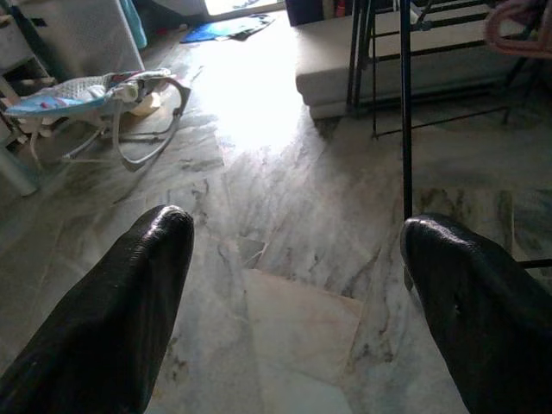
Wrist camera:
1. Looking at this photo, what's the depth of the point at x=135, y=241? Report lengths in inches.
2.9
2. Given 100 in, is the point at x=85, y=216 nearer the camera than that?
yes
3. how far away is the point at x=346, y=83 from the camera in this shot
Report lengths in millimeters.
1229
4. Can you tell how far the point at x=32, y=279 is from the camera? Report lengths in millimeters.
991
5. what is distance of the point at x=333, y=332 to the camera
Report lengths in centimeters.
74.5
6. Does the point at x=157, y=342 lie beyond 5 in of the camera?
no
